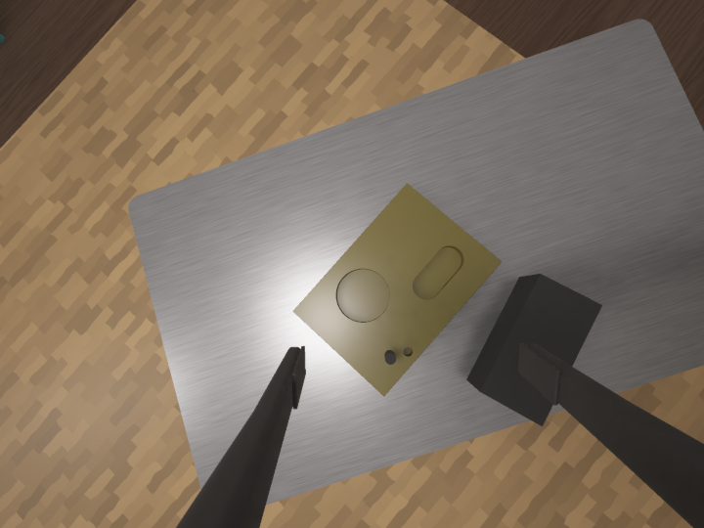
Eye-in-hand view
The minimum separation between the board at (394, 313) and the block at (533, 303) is 0.025m.
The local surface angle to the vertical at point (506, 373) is 90°.
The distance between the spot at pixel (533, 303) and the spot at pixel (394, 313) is 0.122m.
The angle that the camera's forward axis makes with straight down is 7°.
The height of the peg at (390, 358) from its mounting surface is 0.021m.
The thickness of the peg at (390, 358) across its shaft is 0.010m.
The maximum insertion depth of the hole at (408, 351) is 0.011m.
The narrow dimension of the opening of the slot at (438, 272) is 0.027m.
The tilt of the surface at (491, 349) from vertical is 0°.
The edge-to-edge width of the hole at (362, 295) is 0.053m.
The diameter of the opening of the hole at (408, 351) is 0.009m.
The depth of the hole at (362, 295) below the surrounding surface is 0.012m.
